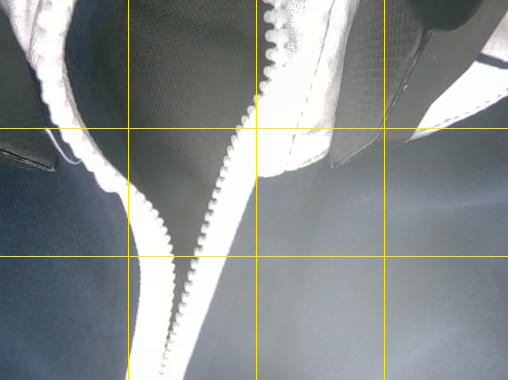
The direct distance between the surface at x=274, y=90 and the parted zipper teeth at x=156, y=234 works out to 0.05 m.
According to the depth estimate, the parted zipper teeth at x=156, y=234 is 0.10 m from the camera.
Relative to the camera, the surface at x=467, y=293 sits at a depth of 0.10 m.
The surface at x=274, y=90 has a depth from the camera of 0.09 m.
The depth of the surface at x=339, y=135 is 0.09 m.
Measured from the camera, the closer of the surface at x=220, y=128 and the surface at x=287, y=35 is the surface at x=287, y=35.
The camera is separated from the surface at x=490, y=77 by 0.08 m.
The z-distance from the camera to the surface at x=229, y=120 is 0.10 m.
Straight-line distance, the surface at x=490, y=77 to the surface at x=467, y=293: 0.05 m.
